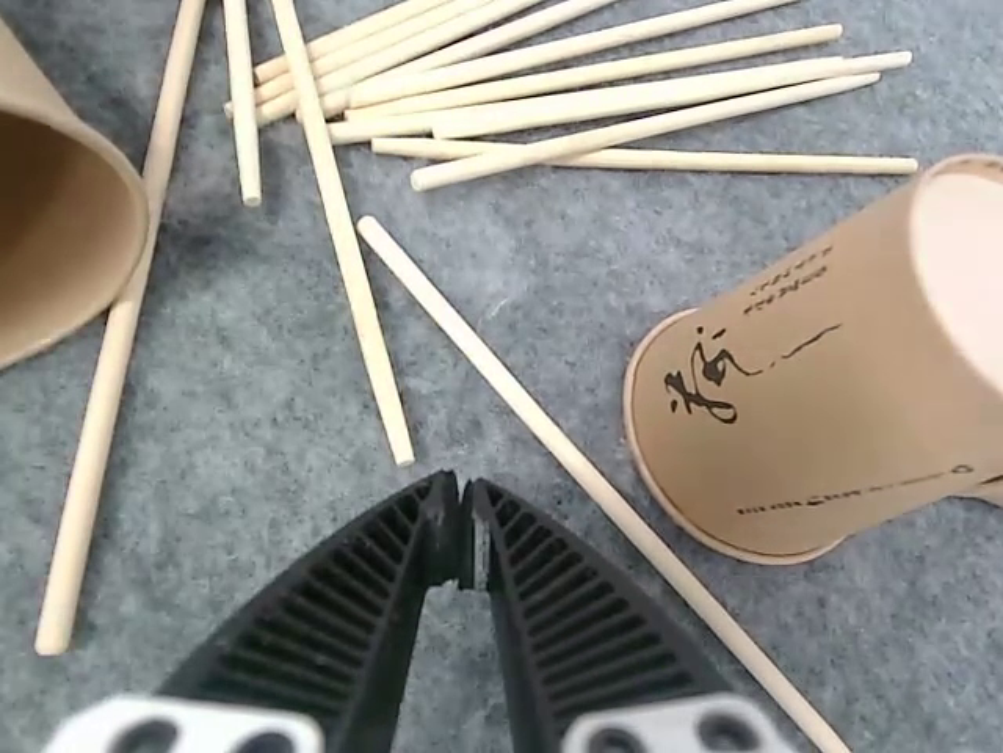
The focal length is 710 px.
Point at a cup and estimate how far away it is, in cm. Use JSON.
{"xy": [829, 392], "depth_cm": 12.7}
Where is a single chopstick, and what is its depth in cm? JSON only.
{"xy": [517, 392], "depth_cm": 17.6}
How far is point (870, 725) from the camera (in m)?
0.175
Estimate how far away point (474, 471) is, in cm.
17.1
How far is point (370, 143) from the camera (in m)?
0.188
